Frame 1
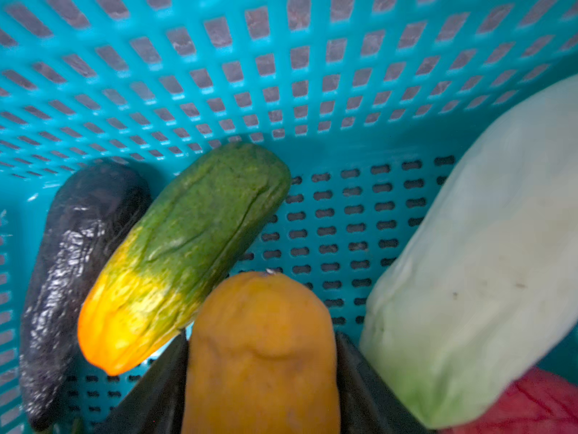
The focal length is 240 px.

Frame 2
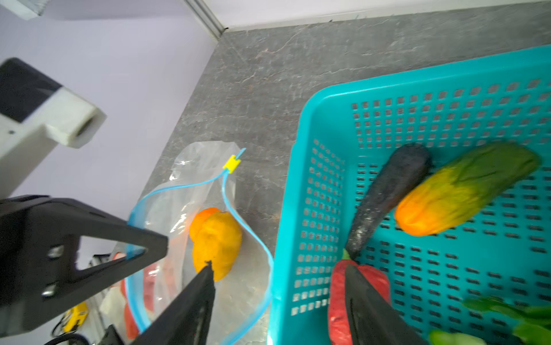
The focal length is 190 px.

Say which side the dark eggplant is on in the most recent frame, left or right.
Right.
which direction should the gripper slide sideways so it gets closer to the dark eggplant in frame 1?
Left.
